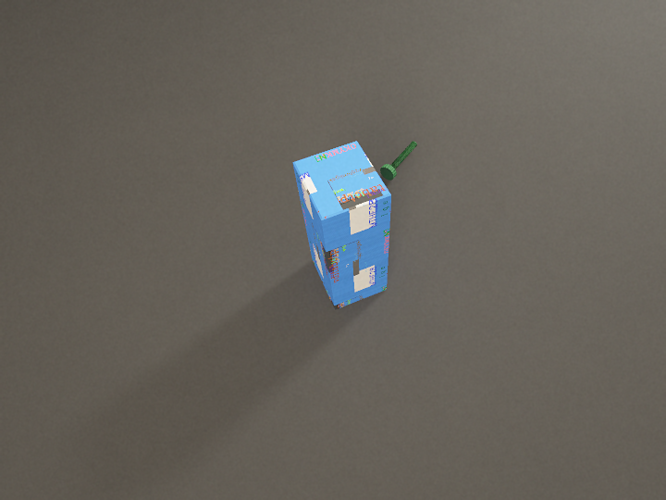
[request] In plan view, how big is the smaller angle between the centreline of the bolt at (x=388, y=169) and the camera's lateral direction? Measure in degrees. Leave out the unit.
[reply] 52
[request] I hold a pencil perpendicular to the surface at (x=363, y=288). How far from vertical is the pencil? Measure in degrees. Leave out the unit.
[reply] 90
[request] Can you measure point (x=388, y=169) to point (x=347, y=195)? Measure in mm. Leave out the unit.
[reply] 124
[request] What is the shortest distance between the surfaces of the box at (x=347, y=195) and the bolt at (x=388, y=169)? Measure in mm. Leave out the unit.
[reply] 58
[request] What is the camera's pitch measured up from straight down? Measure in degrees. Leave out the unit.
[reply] 34
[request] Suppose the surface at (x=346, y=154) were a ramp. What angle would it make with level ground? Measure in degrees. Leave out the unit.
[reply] 0
